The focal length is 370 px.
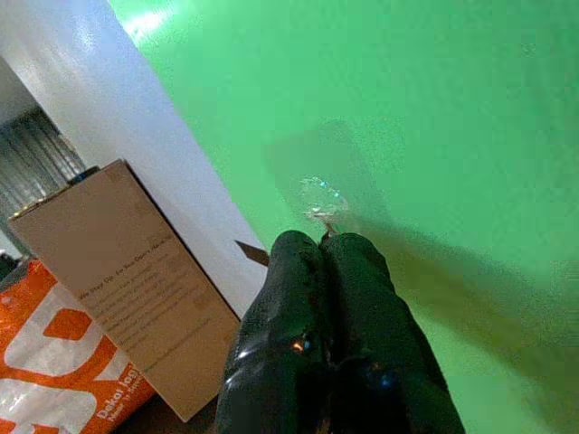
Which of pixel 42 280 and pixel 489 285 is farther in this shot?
pixel 42 280

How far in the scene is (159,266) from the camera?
0.551 m

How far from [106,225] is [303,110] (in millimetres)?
508

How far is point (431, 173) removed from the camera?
0.073m

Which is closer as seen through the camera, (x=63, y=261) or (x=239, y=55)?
(x=239, y=55)

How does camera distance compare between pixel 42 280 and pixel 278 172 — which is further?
pixel 42 280

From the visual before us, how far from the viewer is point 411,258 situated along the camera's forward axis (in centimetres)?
9.5

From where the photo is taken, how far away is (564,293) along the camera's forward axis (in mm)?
66

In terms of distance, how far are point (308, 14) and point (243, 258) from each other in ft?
0.771

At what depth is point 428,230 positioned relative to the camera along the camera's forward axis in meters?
0.084

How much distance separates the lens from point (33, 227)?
496 millimetres

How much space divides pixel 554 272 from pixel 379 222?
0.041 metres

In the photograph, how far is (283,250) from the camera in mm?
89

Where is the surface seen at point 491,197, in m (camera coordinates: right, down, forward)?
(0.037, -0.003, 0.066)

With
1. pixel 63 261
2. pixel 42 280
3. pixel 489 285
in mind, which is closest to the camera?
pixel 489 285

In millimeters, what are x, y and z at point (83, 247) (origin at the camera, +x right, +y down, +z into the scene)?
(-289, 47, 517)

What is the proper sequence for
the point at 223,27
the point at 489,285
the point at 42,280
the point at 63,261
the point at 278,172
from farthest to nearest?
the point at 42,280, the point at 63,261, the point at 278,172, the point at 223,27, the point at 489,285

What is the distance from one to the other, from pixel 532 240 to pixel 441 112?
28mm

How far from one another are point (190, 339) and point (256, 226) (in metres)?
0.446

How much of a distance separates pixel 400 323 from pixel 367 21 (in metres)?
0.054

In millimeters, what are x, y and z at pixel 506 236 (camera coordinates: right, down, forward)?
(41, 4, 68)

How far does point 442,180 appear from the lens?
72mm

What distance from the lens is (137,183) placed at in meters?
0.540
